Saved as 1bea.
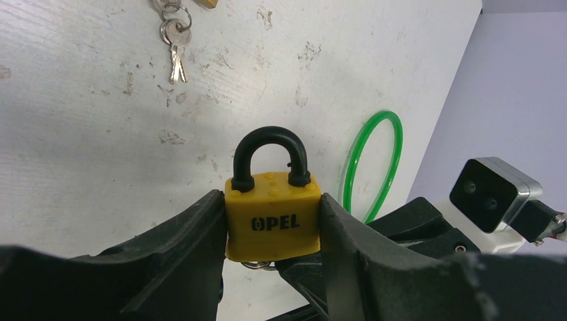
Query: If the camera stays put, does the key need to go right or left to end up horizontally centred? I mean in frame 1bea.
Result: Right.
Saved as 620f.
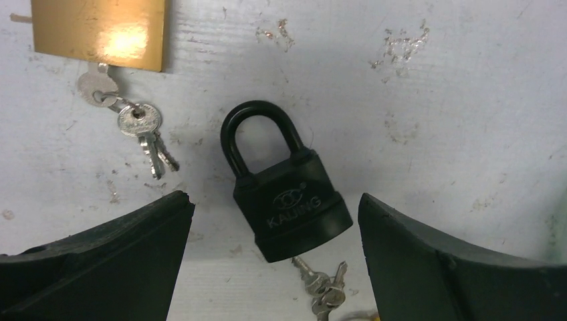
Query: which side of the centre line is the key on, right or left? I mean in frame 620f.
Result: Left.
